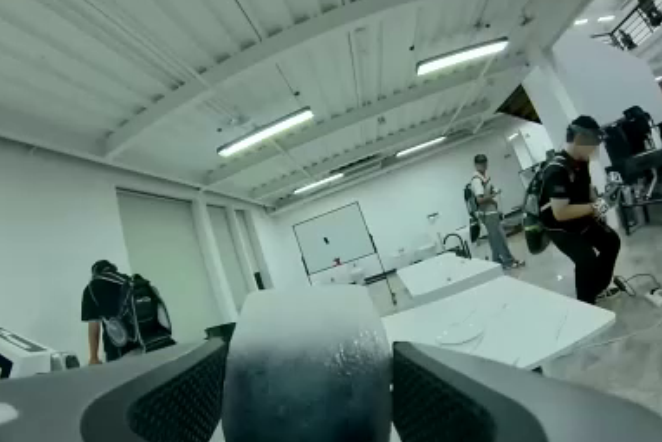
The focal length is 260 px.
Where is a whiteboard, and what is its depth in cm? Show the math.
Location: (335, 236)
Edge pixels: (300, 250), (366, 228)
Span in pixels = √((366 - 300)² + (250 - 228)²) = 70 px
Physical span ≈ 117.1 cm
Distance from the camera = focal length × physical span / span in pixels = 260 × 117.1 / 70 = 434.9 cm
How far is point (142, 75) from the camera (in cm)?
176.9
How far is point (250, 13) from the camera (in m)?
1.622
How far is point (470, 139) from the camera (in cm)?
477.0
